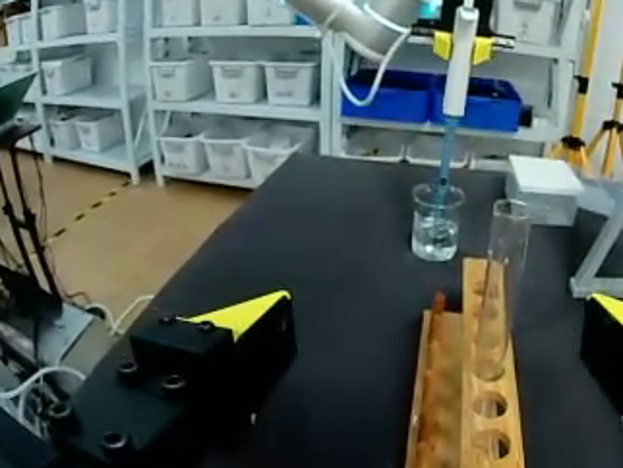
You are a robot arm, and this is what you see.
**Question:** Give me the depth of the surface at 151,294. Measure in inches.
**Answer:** 65.4 inches

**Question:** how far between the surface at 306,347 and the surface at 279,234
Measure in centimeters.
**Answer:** 21.1 centimeters

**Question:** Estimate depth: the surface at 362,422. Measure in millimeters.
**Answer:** 312 millimeters

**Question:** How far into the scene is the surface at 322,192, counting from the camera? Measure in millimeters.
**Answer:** 689 millimeters

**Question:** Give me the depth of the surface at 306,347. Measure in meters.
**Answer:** 0.392 meters

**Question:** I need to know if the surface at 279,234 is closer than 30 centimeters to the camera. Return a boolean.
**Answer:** false

